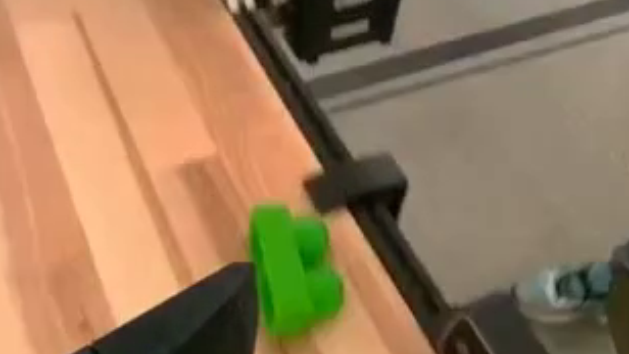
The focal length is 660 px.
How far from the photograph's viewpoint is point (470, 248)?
4.404 feet

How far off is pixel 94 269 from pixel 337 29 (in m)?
0.416

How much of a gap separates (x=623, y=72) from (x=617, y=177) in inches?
14.61

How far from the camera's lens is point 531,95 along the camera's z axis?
161.5 cm

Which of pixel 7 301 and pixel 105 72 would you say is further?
pixel 105 72

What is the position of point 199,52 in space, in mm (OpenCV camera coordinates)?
(-78, -86, 467)

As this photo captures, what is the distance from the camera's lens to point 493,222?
138.3cm

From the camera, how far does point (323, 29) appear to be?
0.690 m

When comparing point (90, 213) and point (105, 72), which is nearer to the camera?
point (90, 213)

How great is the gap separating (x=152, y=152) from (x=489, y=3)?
160.3 cm

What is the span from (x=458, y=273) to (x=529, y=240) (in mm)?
182

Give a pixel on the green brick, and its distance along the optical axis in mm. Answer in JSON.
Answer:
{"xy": [293, 264], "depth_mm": 335}

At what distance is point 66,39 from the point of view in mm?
465

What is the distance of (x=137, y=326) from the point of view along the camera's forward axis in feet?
0.271

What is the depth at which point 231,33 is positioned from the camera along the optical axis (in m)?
0.479

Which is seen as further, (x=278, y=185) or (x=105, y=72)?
(x=105, y=72)

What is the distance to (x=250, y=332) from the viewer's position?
0.100 meters

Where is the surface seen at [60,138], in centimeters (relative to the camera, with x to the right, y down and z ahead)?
(-15.1, -2.3, 41.5)
